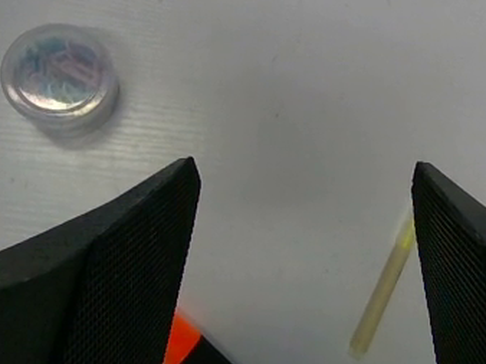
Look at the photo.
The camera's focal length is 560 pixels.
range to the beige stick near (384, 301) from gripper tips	0.28 m
